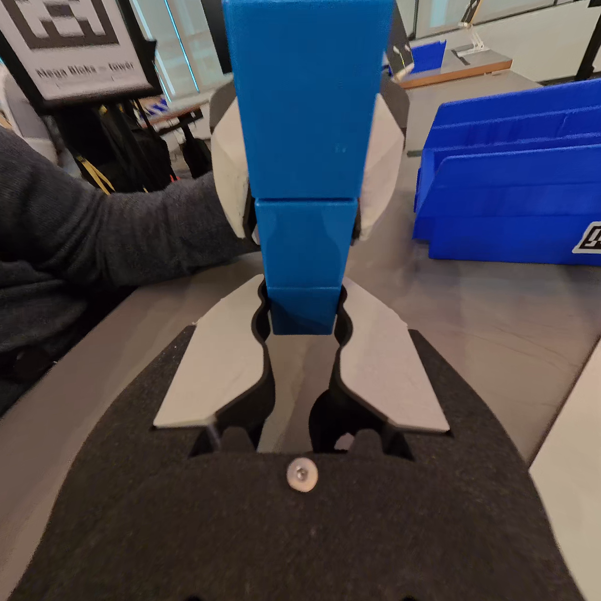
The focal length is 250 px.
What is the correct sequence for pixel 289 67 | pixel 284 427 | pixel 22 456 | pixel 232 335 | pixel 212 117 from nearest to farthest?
1. pixel 289 67
2. pixel 232 335
3. pixel 212 117
4. pixel 284 427
5. pixel 22 456

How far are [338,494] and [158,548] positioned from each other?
1.20 inches

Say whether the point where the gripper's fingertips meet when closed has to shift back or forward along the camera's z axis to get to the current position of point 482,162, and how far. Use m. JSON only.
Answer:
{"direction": "forward", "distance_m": 0.044}

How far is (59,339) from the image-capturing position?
268 millimetres

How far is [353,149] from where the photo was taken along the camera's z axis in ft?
0.216

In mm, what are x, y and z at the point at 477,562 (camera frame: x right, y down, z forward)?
(28, 41, 40)

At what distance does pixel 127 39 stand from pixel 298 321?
756 mm

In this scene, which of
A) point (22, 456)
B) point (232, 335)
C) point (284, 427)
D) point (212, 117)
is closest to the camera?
point (232, 335)

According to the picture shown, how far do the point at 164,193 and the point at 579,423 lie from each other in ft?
1.282

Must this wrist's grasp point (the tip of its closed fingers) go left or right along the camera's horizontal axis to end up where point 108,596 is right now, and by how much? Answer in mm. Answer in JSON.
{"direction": "left", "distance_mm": 28}

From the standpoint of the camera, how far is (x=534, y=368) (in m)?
0.171

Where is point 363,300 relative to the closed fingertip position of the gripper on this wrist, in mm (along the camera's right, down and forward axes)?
(26, 11, -36)

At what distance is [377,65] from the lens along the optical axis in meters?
0.053

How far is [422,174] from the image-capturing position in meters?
0.306

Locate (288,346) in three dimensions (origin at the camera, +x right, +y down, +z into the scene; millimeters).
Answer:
(-11, 41, 223)

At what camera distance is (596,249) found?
0.209m

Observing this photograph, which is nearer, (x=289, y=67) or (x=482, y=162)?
(x=289, y=67)

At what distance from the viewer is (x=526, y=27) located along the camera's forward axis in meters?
3.103

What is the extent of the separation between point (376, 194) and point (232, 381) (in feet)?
0.256

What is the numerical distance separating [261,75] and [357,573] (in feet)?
0.306

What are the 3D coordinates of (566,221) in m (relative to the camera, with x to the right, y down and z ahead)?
(0.211, -0.063, 0.200)

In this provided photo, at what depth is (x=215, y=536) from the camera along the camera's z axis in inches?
1.63

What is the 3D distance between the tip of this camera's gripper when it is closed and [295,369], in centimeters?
9.1

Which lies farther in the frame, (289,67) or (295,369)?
(295,369)

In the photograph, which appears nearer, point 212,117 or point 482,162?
point 212,117

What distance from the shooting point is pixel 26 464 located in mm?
190

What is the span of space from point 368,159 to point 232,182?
5.0 centimetres
